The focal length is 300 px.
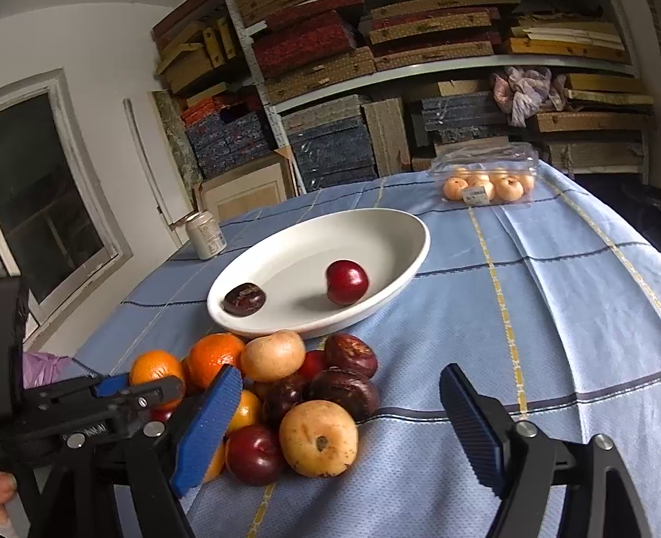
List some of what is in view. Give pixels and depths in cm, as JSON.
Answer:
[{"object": "yellow fruit", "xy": [319, 437], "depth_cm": 14.3}]

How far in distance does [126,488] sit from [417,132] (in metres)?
1.568

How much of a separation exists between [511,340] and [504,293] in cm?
5.8

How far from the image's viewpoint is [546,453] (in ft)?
0.171

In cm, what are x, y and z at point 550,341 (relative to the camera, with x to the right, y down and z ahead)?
(16.1, 5.1, 17.1)

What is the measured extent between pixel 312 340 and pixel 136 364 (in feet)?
0.508

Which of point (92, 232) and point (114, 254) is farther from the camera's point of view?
point (114, 254)

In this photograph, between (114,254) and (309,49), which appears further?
(114,254)

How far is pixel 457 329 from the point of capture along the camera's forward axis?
0.724ft

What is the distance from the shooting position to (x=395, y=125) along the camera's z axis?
1.260 meters

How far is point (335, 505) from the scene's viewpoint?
0.421 ft

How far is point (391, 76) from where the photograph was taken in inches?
43.33

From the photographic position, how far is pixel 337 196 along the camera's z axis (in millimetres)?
636

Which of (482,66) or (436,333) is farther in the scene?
(482,66)

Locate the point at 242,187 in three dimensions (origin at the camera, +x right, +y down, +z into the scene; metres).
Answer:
(-0.461, -0.432, 1.489)

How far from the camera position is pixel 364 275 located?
26.9 centimetres

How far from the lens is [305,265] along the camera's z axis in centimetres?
38.8

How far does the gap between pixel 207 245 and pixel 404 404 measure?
0.495 m
